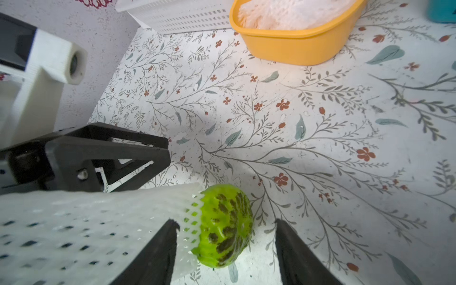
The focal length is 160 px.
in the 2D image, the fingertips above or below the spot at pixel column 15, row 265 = Above.
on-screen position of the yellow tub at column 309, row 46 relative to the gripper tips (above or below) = Above.
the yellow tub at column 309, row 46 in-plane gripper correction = 10 centimeters to the right, then 10 centimeters up.
